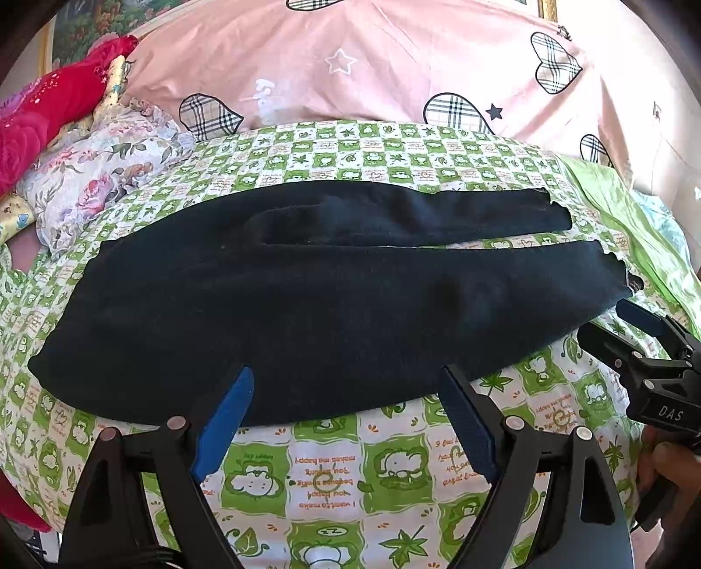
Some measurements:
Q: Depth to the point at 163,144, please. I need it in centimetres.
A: Roughly 44 centimetres from the viewpoint.
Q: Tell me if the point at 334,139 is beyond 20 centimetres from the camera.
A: Yes.
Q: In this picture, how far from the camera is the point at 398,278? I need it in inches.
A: Around 9 inches.
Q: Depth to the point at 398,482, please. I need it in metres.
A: It's roughly 0.12 metres from the lens.
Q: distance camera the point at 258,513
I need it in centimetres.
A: I'd estimate 11 centimetres.
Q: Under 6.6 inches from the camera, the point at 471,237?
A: No.
